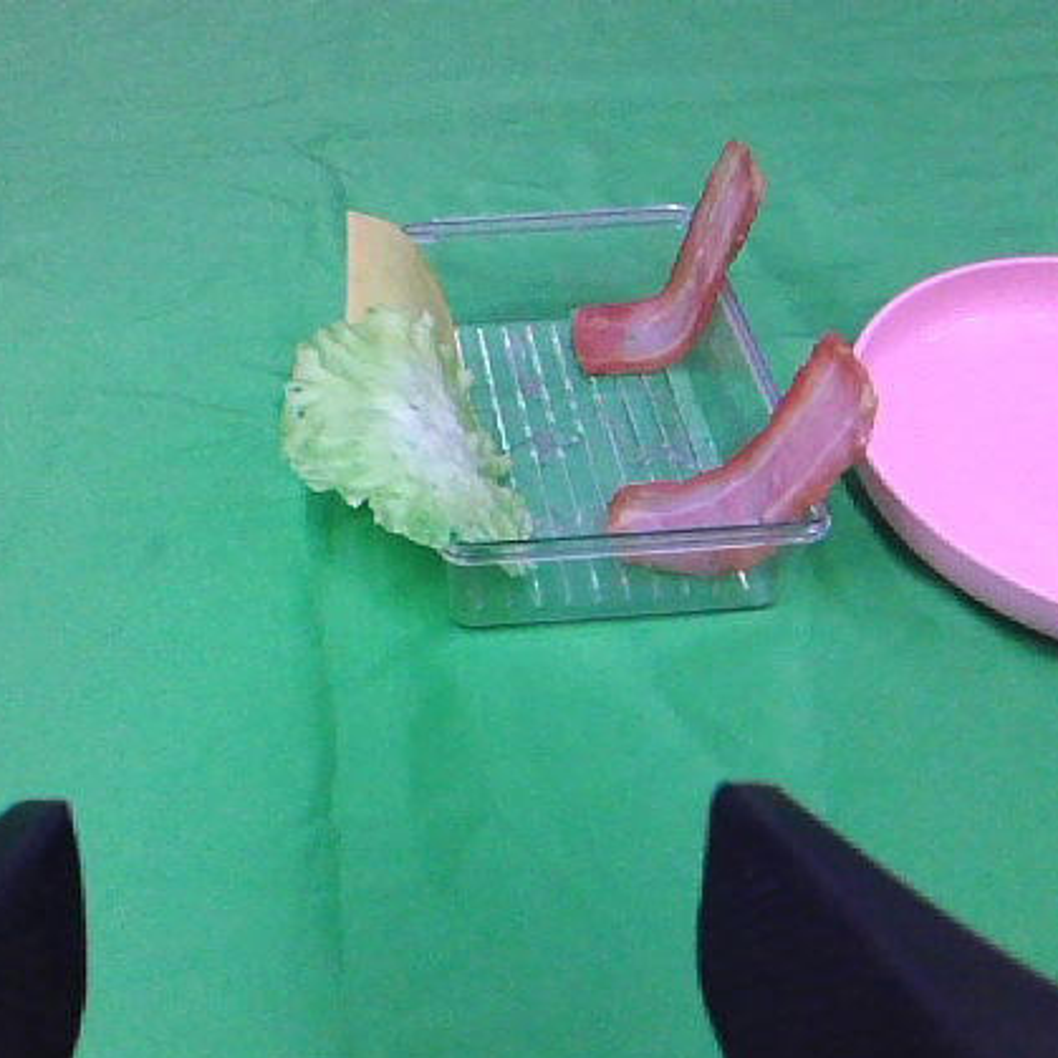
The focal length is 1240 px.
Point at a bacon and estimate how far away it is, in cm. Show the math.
Location: (645, 334)
Opposite edges: (595, 373), (764, 185)
Apparent span = sqrt((764 - 595)^2 + (373 - 185)^2) = 253 px
Real span ≈ 10.2 cm
Distance = focal length * real span / apparent span = 1240 * 10.2 / 253 = 50.0 cm
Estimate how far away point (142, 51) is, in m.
0.732
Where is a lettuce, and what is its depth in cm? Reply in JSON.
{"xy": [380, 427], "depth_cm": 43.6}
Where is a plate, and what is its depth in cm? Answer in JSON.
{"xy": [1031, 455], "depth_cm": 50.0}
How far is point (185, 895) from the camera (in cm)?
38.3
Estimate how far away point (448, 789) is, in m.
0.406
